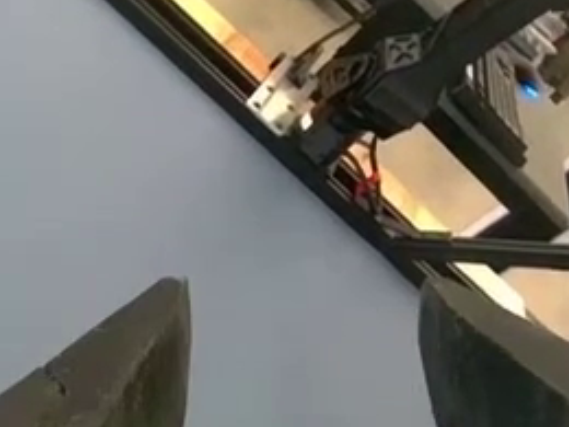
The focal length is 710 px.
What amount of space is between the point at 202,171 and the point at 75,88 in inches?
5.15

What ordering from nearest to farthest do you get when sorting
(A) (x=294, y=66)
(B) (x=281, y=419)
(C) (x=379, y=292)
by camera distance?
(B) (x=281, y=419) → (C) (x=379, y=292) → (A) (x=294, y=66)

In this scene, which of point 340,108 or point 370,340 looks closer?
point 370,340

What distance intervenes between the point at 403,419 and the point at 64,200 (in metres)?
0.330

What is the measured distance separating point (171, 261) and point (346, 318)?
18.6 cm

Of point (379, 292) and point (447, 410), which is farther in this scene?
point (379, 292)

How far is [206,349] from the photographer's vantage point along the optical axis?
19.42 inches

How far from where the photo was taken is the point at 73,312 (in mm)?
433

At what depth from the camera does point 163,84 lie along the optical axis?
0.672 metres

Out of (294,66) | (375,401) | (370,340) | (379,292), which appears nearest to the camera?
(375,401)

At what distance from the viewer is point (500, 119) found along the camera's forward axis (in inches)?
41.69

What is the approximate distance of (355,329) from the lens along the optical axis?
2.090 feet

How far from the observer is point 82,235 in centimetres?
48.0

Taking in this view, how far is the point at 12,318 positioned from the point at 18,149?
137 millimetres

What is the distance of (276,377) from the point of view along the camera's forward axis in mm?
526

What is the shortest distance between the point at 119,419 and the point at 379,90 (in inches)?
24.48

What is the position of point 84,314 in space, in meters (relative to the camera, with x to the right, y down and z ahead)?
(-0.126, 0.063, 0.439)

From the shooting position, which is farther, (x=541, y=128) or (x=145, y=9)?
(x=541, y=128)

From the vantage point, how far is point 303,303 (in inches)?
23.83

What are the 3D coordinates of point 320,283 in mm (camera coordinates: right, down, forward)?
(31, 62, 643)

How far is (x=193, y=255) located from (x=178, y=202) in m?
0.052

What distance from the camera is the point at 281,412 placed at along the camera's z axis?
1.663 ft

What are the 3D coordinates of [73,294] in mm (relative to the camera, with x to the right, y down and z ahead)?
(-134, 51, 442)
